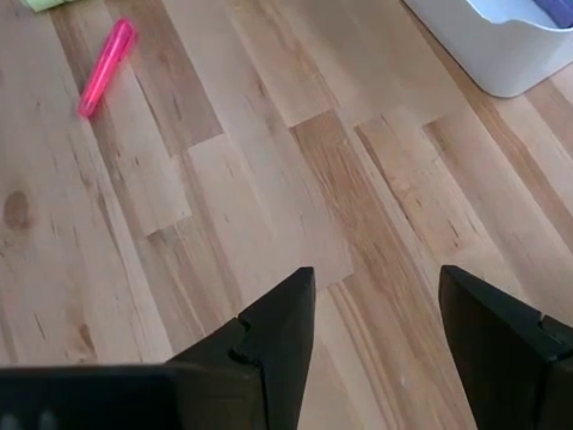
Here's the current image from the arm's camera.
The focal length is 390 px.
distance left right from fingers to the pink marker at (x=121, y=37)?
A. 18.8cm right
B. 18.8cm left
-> B
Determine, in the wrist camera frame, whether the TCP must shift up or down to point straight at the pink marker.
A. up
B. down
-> A
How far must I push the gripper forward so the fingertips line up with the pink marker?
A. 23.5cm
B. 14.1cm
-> A
